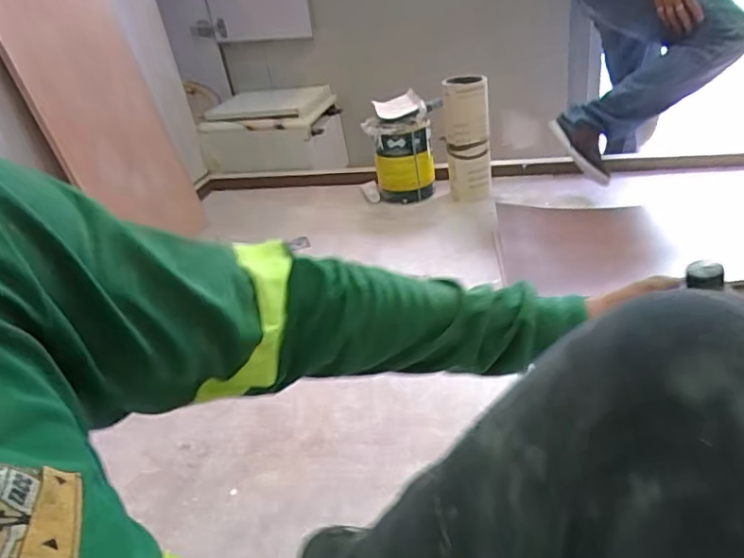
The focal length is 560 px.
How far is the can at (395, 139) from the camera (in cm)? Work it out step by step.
Edge pixels: (410, 89), (404, 204)
Actual size ≈ 31.3 cm
Apparent size = √((410 - 404)² + (204 - 89)²) = 115 px
Depth = focal length · actual size / apparent size = 560 · 31.3 / 115 = 152.4 cm
